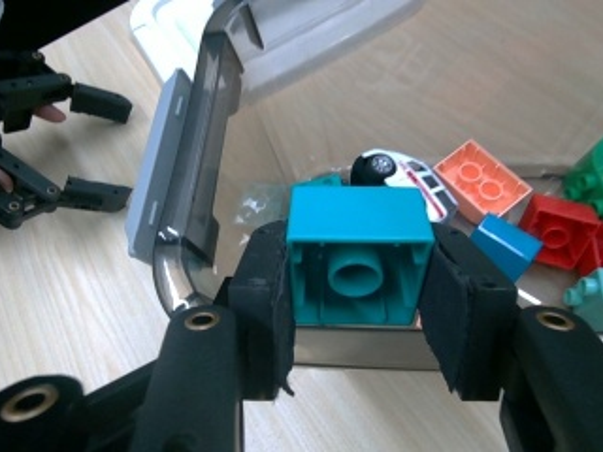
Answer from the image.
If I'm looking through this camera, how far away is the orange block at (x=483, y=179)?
From the viewpoint of this photo, the orange block at (x=483, y=179) is 23.8cm away.

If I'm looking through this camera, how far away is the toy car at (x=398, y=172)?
From the viewpoint of this photo, the toy car at (x=398, y=172) is 22.5cm away.

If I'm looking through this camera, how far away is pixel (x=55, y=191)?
From the viewpoint of this photo, pixel (x=55, y=191) is 25.6cm away.

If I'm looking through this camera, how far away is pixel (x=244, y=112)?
From the viewpoint of this photo, pixel (x=244, y=112) is 19.7cm away.

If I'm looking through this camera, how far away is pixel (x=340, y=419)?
From the viewpoint of this photo, pixel (x=340, y=419) is 21.9cm away.

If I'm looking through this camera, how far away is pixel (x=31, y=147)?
From the viewpoint of this photo, pixel (x=31, y=147) is 33.8cm away.

